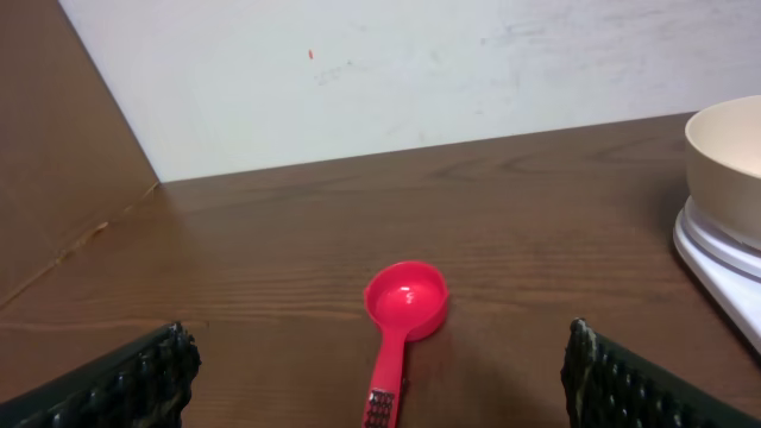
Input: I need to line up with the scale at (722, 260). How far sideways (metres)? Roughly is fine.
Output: 0.24m to the right
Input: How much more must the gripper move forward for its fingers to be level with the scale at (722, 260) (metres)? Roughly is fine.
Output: 0.16m
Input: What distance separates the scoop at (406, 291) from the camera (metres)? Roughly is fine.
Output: 0.33m
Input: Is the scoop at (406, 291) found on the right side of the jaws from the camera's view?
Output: yes
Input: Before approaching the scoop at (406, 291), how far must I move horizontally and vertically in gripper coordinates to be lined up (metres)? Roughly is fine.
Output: 0.02m to the right, 0.13m down
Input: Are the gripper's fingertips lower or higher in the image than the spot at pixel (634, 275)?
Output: lower
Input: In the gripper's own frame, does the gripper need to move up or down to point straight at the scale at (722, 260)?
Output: down
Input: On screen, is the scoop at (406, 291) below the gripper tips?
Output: no
